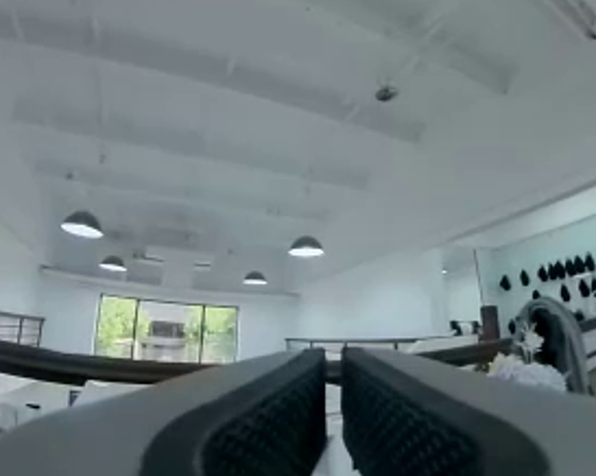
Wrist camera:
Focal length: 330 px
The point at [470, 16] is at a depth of 88.5 in.
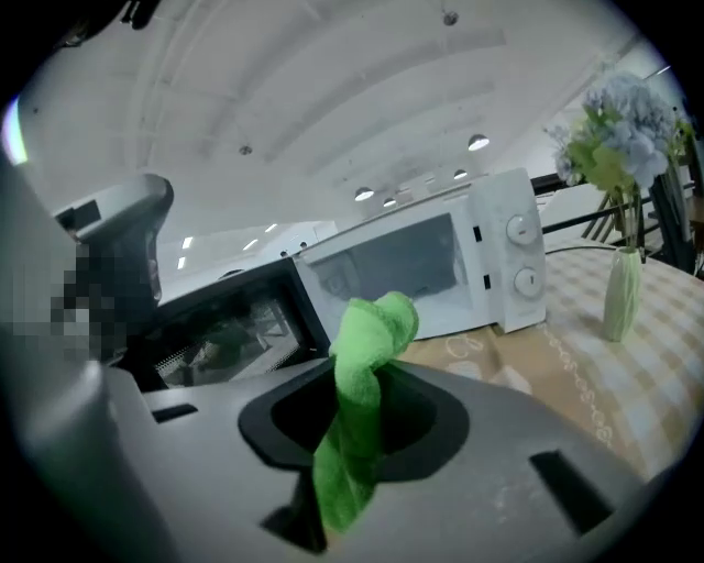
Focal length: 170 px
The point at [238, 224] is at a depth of 112.0 in.
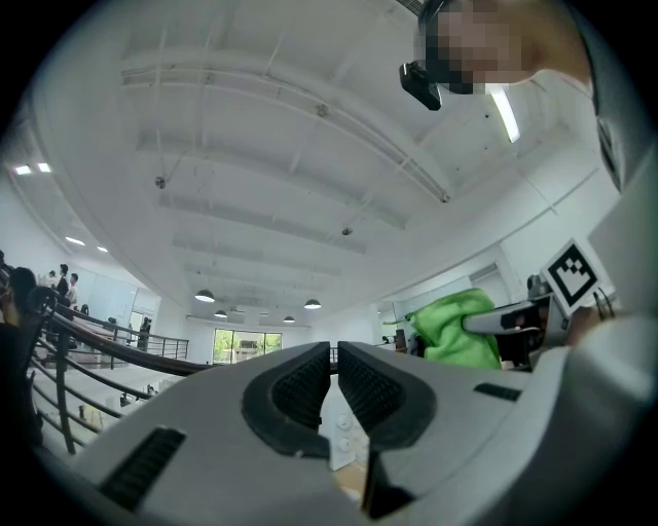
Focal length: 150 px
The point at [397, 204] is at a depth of 118.9 in.
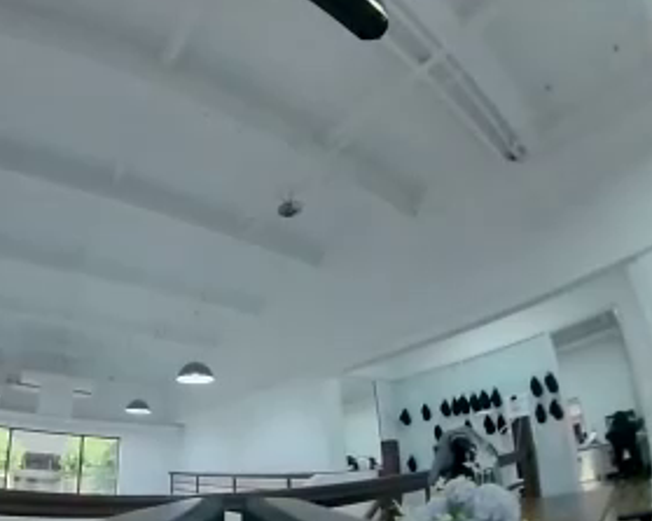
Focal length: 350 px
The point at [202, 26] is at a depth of 83.5 in.
